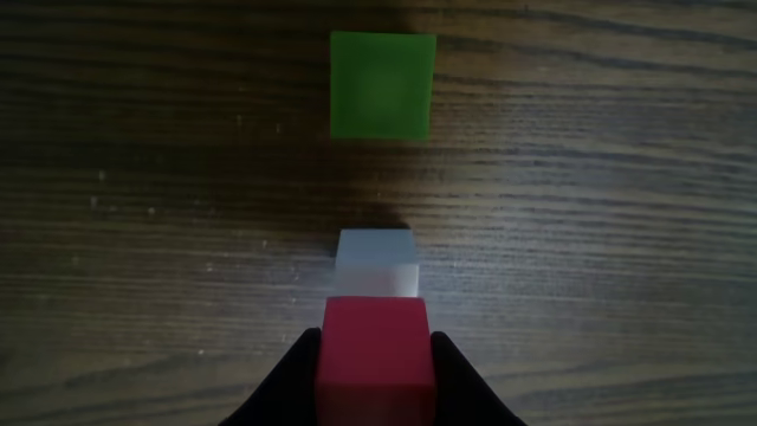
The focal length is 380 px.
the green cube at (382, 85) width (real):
0.026 meters
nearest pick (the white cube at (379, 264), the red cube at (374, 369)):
the red cube
